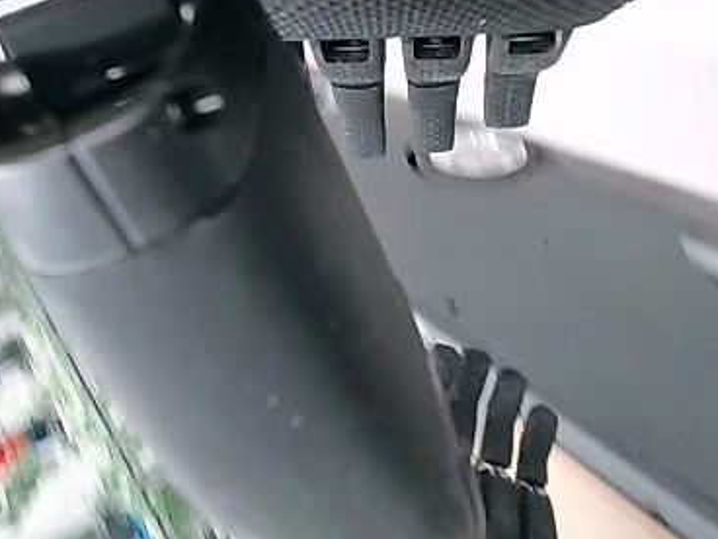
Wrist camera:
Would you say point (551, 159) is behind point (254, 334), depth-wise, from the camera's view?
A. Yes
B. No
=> A. Yes
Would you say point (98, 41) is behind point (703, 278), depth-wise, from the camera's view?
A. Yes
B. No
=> B. No
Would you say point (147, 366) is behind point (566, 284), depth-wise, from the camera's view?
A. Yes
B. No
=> B. No
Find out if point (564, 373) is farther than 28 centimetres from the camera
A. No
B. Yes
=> B. Yes
